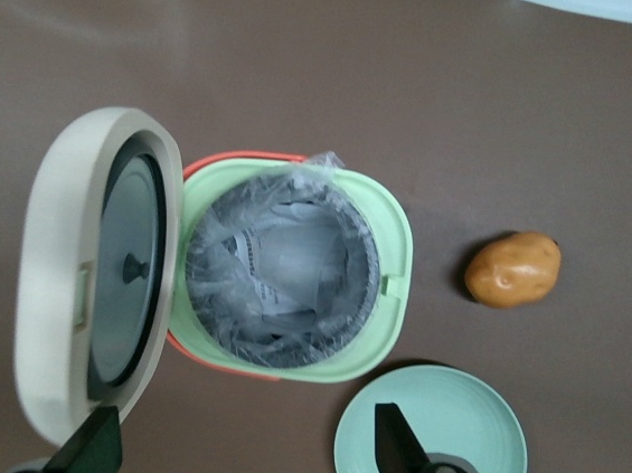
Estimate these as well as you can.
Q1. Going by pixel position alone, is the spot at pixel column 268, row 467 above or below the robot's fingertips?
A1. In the frame, the spot at pixel column 268, row 467 is below the robot's fingertips.

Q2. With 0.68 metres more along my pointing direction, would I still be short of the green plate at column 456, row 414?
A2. Nope

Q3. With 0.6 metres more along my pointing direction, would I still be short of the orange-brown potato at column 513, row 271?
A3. Nope

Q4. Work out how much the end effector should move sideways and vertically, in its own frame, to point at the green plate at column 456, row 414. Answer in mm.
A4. The in-plane displacement from the gripper axis to the green plate at column 456, row 414 amounts to 200 millimetres to the right and 159 millimetres down.

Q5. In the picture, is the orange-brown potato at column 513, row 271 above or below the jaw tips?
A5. In the picture, the orange-brown potato at column 513, row 271 is above the jaw tips.

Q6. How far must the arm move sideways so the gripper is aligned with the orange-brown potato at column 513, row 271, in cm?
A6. I'd say 23.0 centimetres to the right.

